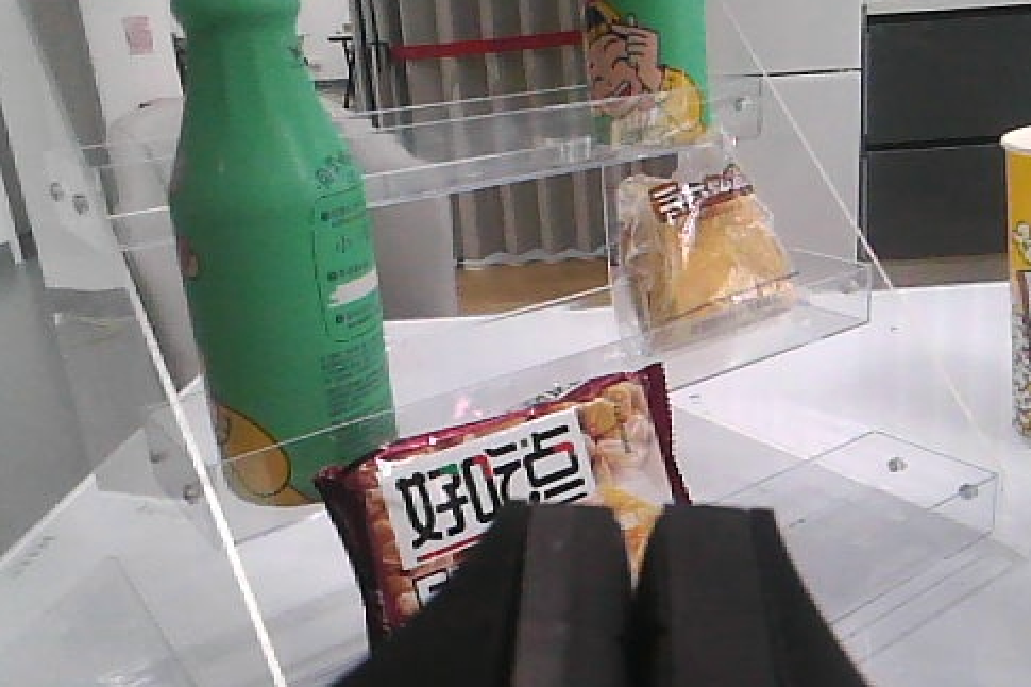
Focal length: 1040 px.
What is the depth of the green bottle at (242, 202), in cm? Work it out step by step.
Physical span ~ 6.3 cm
Edge pixels: (174, 215), (362, 181)
Span in the image = sqrt((362 - 174)**2 + (215 - 181)**2) = 191 px
Distance from the camera = focal length * physical span / span in the image = 1040 * 6.3 / 191 = 34.3 cm
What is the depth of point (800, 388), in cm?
73.0
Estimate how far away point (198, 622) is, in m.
0.496
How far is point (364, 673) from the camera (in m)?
0.081
